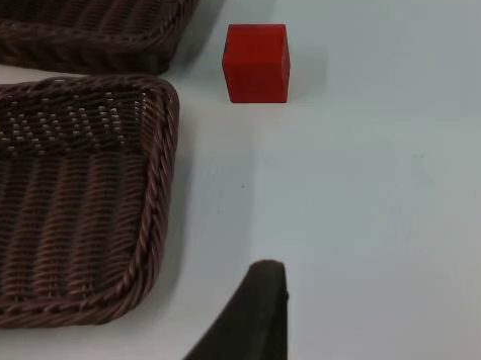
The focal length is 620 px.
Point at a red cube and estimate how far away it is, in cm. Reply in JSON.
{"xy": [256, 51], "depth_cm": 50.2}
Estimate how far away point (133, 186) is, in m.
0.467
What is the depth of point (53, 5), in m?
0.610
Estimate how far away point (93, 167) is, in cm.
48.0
